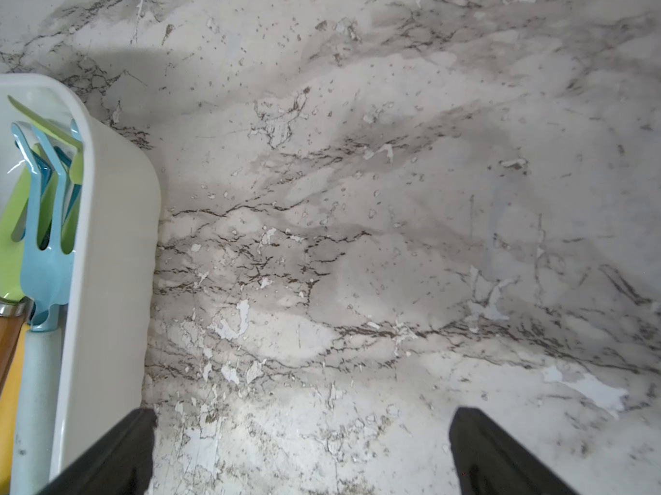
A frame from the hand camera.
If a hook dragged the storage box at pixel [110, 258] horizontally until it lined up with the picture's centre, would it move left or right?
right
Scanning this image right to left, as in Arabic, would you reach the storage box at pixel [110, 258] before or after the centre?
after
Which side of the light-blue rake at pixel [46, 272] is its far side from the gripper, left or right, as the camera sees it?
left
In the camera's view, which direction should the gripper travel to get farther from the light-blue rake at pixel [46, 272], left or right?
right
